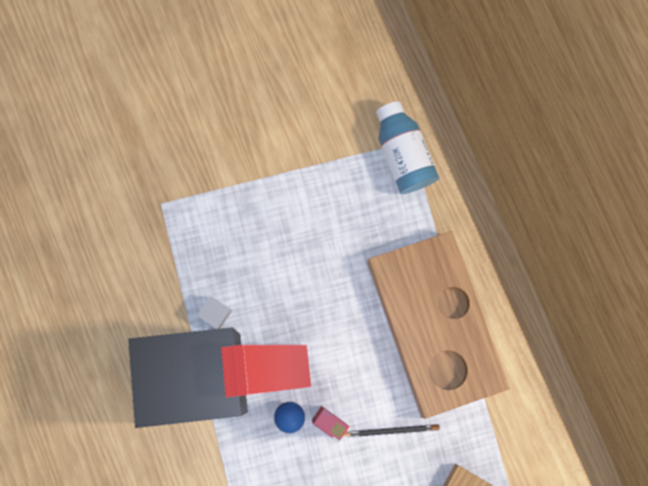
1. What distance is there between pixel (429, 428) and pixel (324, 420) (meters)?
0.153 meters
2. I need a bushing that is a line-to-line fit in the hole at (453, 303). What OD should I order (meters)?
0.035 meters
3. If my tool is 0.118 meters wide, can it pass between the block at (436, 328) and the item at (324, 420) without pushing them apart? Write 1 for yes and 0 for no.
0
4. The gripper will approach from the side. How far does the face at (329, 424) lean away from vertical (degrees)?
90°
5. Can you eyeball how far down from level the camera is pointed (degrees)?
81°
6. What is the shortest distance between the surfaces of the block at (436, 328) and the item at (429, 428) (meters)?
0.008 meters
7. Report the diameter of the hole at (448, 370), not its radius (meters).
0.042 meters
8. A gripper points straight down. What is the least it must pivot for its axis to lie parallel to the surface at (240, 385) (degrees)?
67°
